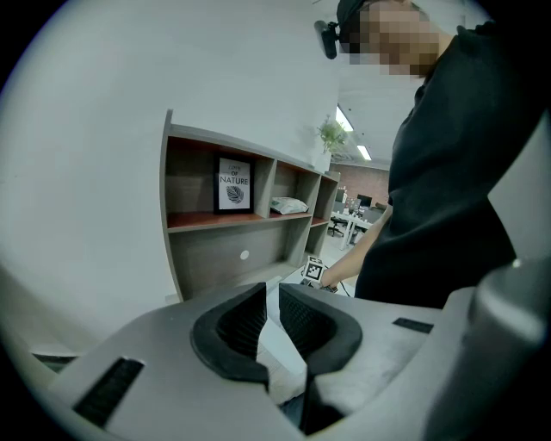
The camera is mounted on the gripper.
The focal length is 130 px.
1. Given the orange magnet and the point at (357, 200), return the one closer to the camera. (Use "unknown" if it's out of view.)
unknown
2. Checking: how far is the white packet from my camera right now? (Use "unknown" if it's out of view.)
roughly 553 mm
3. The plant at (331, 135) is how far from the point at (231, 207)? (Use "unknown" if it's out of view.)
roughly 623 mm
